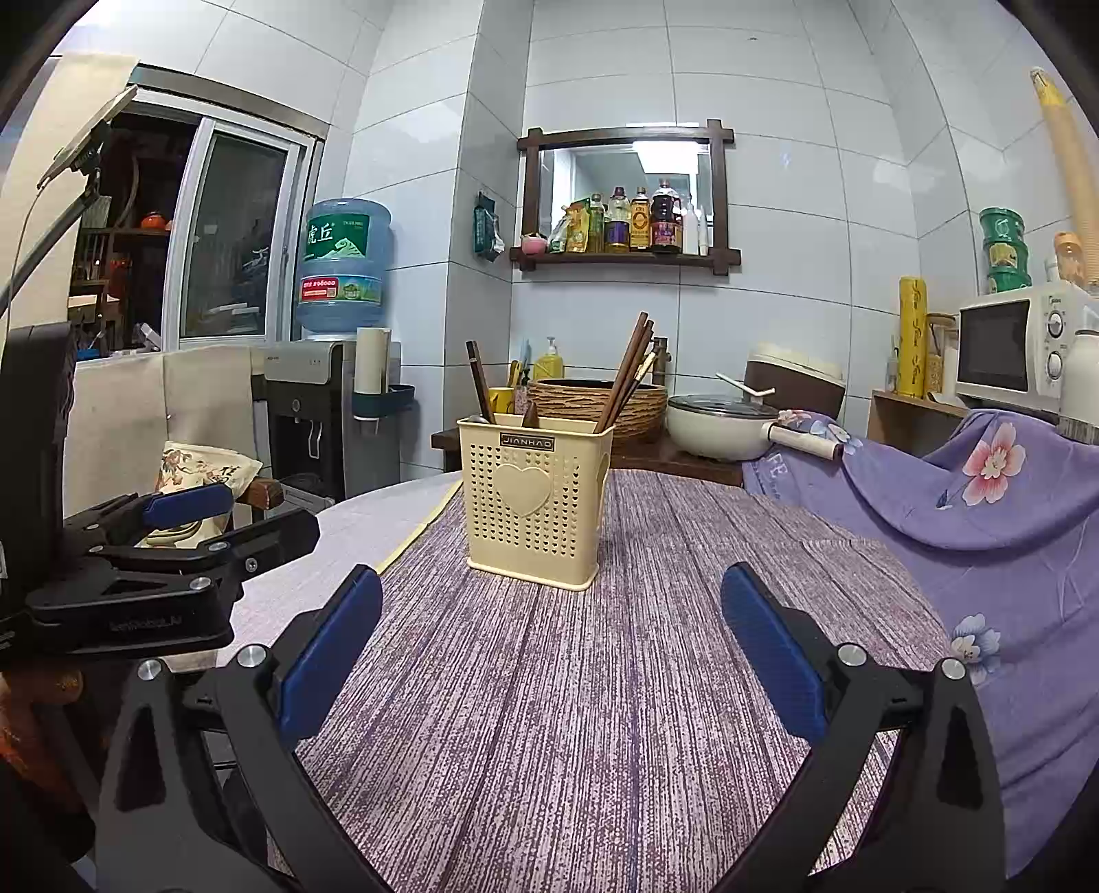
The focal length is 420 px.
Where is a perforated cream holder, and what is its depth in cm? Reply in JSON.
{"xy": [532, 485], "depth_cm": 38.5}
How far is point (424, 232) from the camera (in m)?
1.097
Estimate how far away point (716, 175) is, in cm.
111.4
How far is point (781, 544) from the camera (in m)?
0.475
